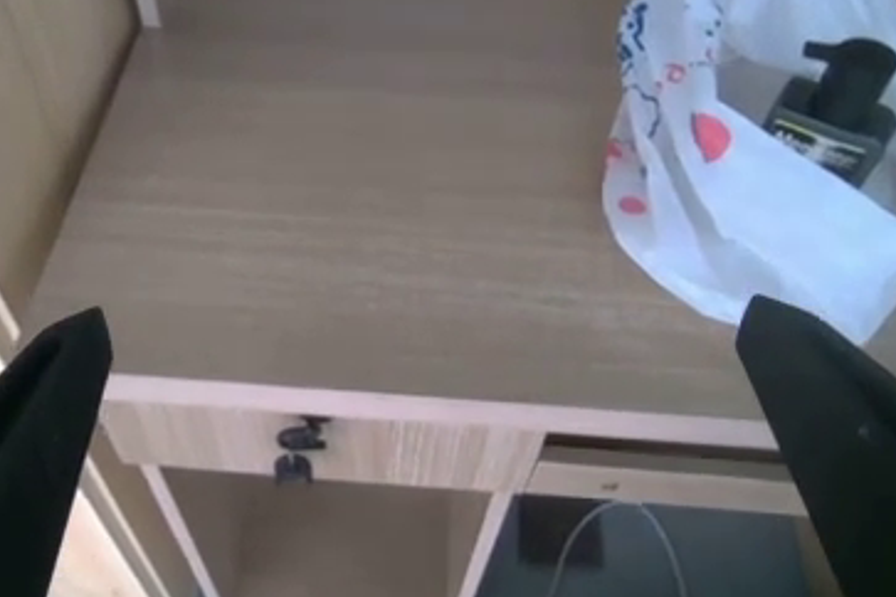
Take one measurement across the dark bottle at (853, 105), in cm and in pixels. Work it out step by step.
True size ≈ 5.5 cm
Edge pixels: (800, 77), (895, 128)
Size in the image = √((895 − 800)² + (128 − 77)²) = 108 px
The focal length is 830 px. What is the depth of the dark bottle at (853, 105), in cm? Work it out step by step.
Depth = focal length × true size ÷ size in the image = 830 × 5.5 ÷ 108 = 42.3 cm
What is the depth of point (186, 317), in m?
0.466
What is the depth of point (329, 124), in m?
0.563
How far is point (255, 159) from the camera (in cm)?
54.2
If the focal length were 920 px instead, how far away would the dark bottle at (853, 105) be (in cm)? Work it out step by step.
Depth = focal length × true size ÷ size in the image = 920 × 5.5 ÷ 108 = 46.9 cm
